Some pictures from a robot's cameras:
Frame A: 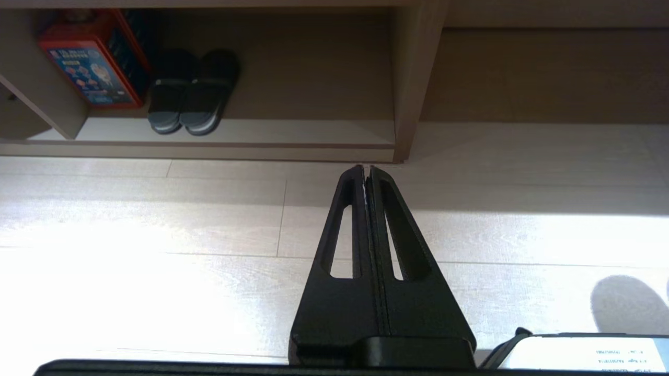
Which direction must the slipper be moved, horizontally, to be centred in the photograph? right
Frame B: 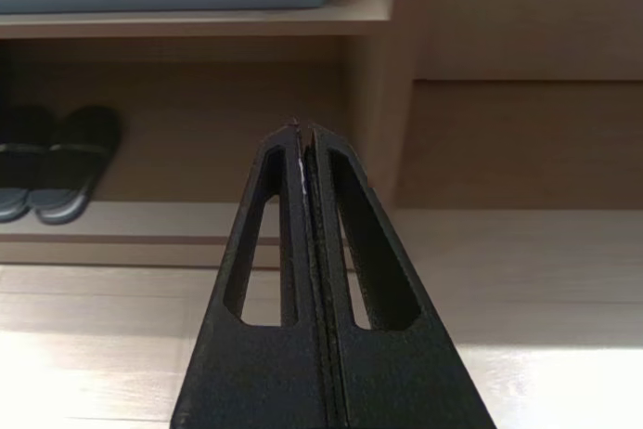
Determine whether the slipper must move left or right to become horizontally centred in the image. right
